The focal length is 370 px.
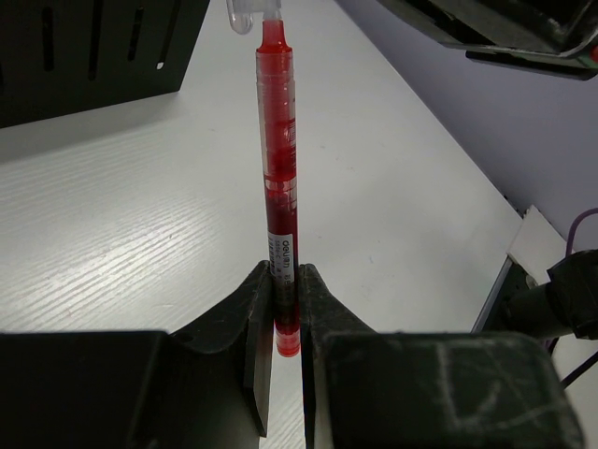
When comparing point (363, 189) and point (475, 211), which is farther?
point (475, 211)

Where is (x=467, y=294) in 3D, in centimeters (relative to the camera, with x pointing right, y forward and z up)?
(20.6, 45.1, -8.0)

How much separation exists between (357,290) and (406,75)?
1.684 feet

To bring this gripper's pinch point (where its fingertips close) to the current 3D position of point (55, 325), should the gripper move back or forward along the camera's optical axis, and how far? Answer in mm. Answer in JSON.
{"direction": "forward", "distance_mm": 77}

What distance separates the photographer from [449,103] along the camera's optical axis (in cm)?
67.7

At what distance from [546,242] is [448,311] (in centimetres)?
32.9

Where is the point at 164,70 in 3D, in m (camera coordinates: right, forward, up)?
(-0.124, 0.329, 0.144)

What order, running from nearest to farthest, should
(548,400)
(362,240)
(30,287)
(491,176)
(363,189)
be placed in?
(548,400) < (30,287) < (362,240) < (363,189) < (491,176)

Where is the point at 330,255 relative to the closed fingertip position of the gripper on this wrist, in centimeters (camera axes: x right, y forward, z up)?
(3.5, 21.9, -1.0)

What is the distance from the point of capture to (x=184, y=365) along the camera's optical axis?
0.045 metres

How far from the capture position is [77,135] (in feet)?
0.961

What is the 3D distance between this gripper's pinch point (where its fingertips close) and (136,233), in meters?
0.178

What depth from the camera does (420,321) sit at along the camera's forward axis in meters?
0.388

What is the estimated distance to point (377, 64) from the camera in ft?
2.057

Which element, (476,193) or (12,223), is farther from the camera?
(476,193)

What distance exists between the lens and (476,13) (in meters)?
0.075

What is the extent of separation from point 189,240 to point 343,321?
23.7 cm

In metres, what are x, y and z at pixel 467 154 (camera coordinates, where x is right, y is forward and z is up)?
(0.318, 0.698, 0.144)

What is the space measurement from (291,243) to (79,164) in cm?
24.5

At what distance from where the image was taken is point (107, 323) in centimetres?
24.2

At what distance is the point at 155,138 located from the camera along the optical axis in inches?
12.97

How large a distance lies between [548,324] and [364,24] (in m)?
0.600

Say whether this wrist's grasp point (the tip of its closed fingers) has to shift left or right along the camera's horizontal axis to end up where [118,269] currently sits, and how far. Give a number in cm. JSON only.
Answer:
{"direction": "left", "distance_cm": 12.6}

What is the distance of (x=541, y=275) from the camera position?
560mm

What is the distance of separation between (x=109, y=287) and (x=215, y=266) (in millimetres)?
79

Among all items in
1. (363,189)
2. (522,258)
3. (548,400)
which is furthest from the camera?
(522,258)

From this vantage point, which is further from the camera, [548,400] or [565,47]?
[565,47]
